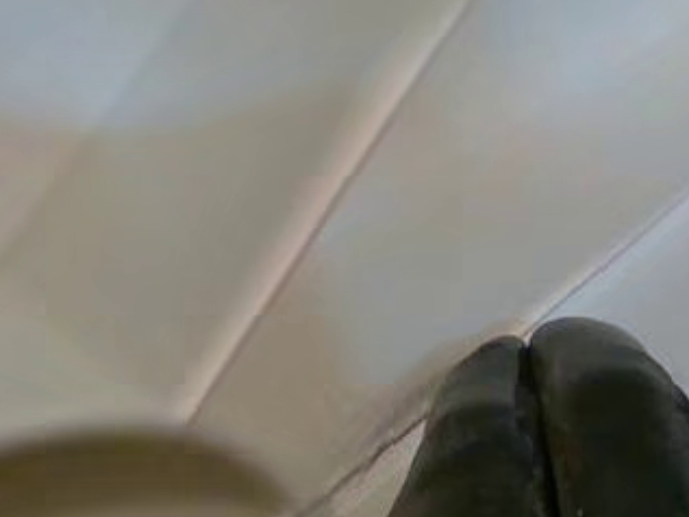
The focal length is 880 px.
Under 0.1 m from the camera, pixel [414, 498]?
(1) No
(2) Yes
(2)
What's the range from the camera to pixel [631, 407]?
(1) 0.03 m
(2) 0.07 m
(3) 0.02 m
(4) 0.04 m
(2)
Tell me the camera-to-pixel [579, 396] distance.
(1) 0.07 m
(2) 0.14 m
(1)
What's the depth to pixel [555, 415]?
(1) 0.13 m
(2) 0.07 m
(2)
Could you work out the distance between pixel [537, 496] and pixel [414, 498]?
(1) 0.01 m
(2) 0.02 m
(1)
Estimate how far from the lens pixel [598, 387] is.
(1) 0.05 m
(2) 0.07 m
(2)
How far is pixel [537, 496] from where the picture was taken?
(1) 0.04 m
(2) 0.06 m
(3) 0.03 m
(2)
